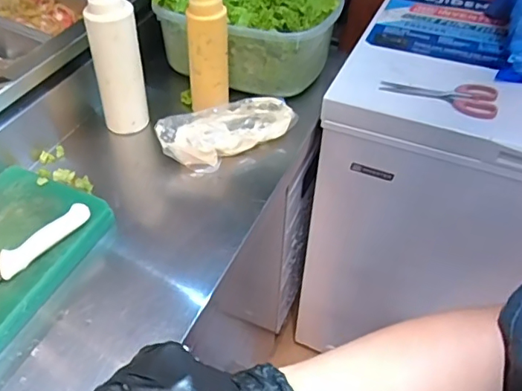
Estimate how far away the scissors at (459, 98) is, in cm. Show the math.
Edges: (379, 87), (497, 96)
Physical size parallel to the image plane ~ 20.1 cm
Size in pixels = sqrt((497 - 379)**2 + (96 - 87)**2) = 118 px
Focal length ~ 510 px
Distance from the camera = focal length * physical size / size in pixels = 510 * 20.1 / 118 = 86.9 cm
